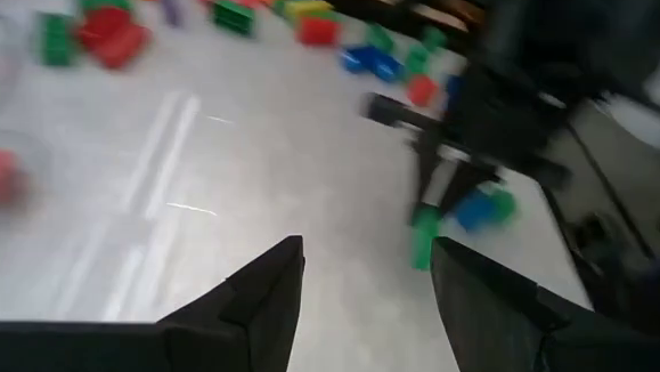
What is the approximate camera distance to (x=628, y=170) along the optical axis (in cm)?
249.8

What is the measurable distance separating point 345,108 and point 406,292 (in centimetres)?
25.3

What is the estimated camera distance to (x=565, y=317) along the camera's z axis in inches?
2.41

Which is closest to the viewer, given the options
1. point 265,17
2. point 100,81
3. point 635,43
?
point 635,43

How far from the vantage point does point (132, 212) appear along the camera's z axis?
0.304m

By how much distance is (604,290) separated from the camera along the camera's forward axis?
1.352 feet

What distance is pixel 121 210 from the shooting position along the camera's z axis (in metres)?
0.302

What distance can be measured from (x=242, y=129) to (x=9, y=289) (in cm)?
24.2

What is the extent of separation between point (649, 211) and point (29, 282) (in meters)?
2.928

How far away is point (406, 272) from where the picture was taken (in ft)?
1.164

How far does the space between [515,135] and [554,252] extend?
0.859 feet

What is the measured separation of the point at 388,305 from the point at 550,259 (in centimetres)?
23.1

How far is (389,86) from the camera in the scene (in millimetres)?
556

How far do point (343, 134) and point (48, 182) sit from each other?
300 millimetres

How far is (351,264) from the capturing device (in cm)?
34.1

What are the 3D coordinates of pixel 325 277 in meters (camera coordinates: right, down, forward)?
(-0.004, 0.081, 0.324)

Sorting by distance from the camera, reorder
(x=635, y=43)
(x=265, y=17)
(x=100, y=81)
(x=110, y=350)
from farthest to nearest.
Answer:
(x=265, y=17) > (x=100, y=81) > (x=635, y=43) > (x=110, y=350)

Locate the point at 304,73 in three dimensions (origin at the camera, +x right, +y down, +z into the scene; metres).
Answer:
(-0.035, -0.154, 0.508)

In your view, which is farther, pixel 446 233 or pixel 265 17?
pixel 265 17

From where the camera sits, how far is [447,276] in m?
0.092

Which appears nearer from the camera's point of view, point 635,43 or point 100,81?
point 635,43

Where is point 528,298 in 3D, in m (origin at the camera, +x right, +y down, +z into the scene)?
(0.037, 0.021, 0.068)

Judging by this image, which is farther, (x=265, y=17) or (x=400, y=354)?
(x=265, y=17)
